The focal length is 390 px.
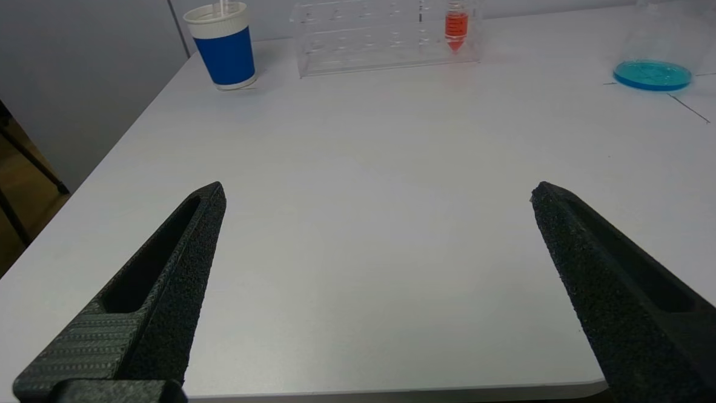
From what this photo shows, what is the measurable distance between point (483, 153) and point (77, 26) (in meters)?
0.727

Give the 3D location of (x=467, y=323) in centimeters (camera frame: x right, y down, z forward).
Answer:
(6.5, 7.2, 23.1)

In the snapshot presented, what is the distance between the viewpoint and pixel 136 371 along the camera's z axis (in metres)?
0.067

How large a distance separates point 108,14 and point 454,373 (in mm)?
772

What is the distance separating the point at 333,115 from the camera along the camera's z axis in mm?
445

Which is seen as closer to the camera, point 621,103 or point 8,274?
point 8,274

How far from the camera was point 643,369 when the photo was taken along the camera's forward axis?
0.073 meters

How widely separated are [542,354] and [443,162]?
18.7 cm

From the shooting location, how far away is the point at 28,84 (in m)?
0.745

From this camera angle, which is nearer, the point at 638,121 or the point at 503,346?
the point at 503,346

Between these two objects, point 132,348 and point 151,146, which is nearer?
point 132,348

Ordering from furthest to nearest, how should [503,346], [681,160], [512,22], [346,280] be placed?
[512,22], [681,160], [346,280], [503,346]

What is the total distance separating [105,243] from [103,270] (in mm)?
33

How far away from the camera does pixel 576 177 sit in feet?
1.070

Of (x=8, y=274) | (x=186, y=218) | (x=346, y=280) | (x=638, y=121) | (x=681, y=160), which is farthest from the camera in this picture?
(x=638, y=121)

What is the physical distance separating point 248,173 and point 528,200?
0.248m

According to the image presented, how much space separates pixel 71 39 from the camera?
2.238 ft

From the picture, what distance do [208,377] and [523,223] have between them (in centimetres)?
23.5

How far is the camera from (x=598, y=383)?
0.663 feet

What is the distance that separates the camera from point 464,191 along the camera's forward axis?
1.057 feet

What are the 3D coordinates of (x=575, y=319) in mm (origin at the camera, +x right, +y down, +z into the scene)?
(126, 68, 227)

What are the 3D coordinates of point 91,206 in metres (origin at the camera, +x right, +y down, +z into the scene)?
(-0.248, 0.005, 0.354)

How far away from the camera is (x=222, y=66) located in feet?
1.651
